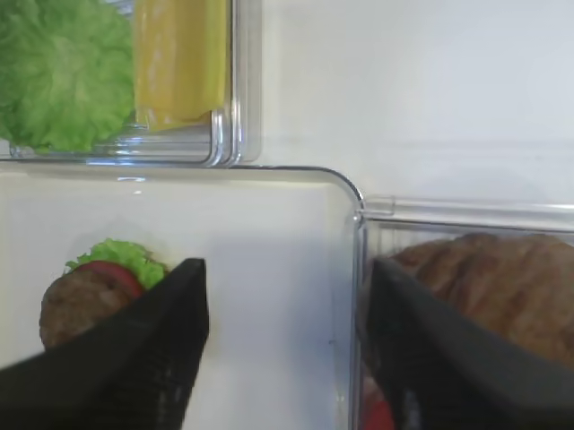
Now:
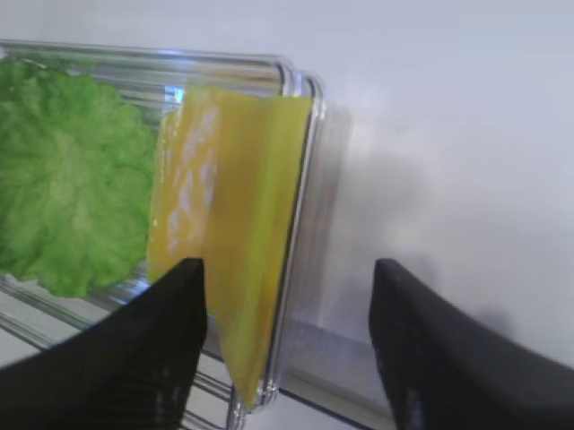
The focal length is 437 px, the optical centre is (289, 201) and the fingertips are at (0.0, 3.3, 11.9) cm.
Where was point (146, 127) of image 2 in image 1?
[121, 17]
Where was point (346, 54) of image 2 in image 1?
out of view
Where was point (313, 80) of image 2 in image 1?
out of view
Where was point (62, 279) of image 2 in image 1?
[72, 141]
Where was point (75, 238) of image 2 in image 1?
[78, 110]
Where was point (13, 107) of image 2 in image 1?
[19, 19]
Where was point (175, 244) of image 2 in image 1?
[155, 87]
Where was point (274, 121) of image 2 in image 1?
out of view
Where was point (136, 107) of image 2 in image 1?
[113, 4]
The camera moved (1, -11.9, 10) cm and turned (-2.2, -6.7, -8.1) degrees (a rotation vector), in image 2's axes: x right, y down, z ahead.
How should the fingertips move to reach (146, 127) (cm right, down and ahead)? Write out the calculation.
Match in image 1: (121, 17)
Lens distortion: small
Corrected for the turn = (121, 17) rotated by (2.2, 6.7, 8.1) degrees = (203, -15)
Shift in y = -15 - 127 = -142 px
Pixels from centre = -15 - 201 = -216 px
Depth = (focal length · move down - pixels from centre · move ahead) / shift = (437 · (-11.9) - (-216) · 10) / (-142) = (-5200.3 - (-2160)) / (-142) = -3040.3 / (-142) = 21.4 cm
Right of the camera = (x - centre x) · depth / focal length = (146 - 289) · 21.4 / 437 = -7.0 cm
Down from the camera = (y - centre y) · depth / focal length = (127 - 201) · 21.4 / 437 = -3.6 cm
Offset = (right, down, depth) - fingertips = (-7.0, -3.6, 21.4) - (0.0, 3.3, 11.9) = (-7.0, -6.9, 9.5) cm
Is that point where the fingertips would close? no
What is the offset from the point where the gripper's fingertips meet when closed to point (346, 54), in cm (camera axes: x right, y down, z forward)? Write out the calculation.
Match in image 1: out of view, so can't triangulate
Estimated depth ≈ 20.1 cm
Right of the camera = (x - centre x) · depth / focal length = (346 - 289) · 20.1 / 437 = 2.6 cm
Down from the camera = (y - centre y) · depth / focal length = (54 - 201) · 20.1 / 437 = -6.8 cm
Offset = (right, down, depth) - fingertips = (2.6, -6.8, 20.1) - (0.0, 3.3, 11.9) = (2.6, -10.1, 8.2) cm
Is that point where the fingertips would close? no
